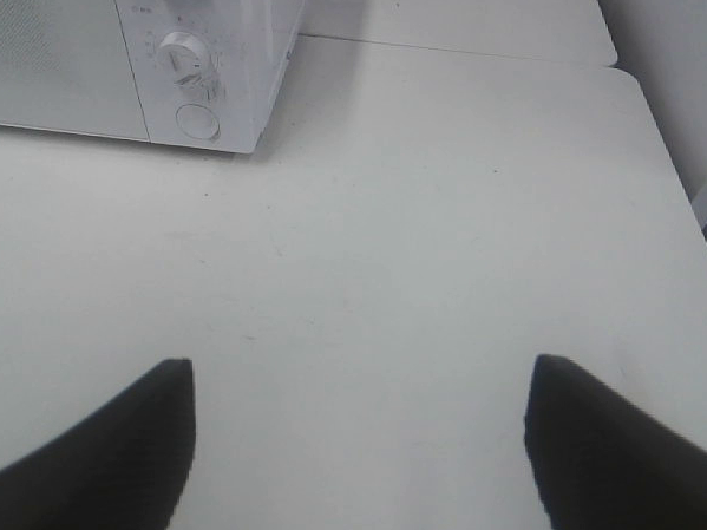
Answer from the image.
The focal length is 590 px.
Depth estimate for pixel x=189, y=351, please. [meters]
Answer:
0.40
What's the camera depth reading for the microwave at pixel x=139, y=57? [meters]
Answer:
0.46
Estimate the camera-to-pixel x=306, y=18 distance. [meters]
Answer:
0.72
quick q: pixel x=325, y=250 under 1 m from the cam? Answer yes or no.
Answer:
yes
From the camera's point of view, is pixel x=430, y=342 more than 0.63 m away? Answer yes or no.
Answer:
no
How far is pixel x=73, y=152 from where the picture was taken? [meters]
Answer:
0.53
